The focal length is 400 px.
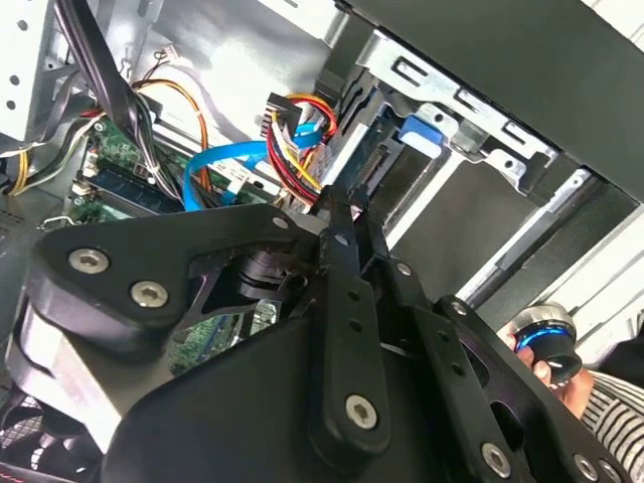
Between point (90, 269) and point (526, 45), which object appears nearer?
point (90, 269)

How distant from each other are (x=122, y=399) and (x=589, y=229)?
0.553 feet

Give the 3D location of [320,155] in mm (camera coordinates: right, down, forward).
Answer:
(0, -47, 222)

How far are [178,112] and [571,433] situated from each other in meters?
0.302

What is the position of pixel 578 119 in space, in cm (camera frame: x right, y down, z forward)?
(8.8, -4.1, 13.5)

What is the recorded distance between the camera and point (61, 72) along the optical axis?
0.712ft

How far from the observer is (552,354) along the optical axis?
1.216ft

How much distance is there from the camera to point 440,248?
0.256 metres

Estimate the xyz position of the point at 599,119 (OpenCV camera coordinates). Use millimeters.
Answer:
(95, -41, 134)

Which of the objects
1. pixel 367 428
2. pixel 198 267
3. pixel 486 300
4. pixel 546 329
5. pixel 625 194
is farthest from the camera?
pixel 546 329

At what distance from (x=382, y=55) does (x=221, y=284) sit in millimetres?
89

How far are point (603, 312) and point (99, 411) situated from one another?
1.570 ft

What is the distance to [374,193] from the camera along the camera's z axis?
17.3 cm

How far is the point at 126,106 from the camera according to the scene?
7.99 inches

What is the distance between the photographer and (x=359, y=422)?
6.1 centimetres

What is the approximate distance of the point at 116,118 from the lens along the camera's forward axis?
8.06 inches

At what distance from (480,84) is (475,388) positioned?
9.7 centimetres

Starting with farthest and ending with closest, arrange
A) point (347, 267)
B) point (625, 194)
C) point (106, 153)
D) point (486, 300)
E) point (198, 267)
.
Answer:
point (106, 153) → point (486, 300) → point (625, 194) → point (347, 267) → point (198, 267)

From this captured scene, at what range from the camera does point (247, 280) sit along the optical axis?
0.108 m

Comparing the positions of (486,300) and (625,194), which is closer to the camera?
(625,194)

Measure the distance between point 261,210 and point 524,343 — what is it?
37.2 cm

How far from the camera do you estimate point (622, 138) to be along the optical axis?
13.8cm
